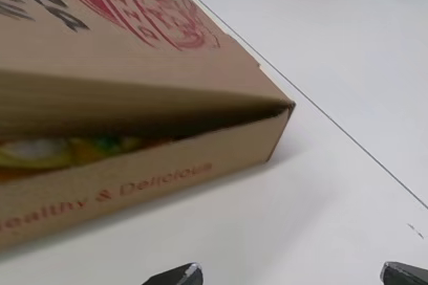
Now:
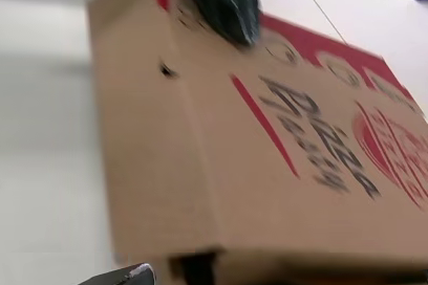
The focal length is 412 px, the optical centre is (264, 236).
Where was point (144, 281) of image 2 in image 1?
on the gripper
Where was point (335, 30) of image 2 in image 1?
out of view
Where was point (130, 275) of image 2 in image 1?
on the gripper
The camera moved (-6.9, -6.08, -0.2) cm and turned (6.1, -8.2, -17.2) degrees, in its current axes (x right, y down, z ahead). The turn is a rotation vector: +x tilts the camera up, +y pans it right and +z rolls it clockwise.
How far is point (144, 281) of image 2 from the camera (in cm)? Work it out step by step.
Match in image 1: it moves with the camera, so can't triangulate
Depth by eye ≈ 9.3 cm
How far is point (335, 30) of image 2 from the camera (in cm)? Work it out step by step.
Match in image 1: out of view, so can't triangulate
Depth by eye ≈ 39.8 cm
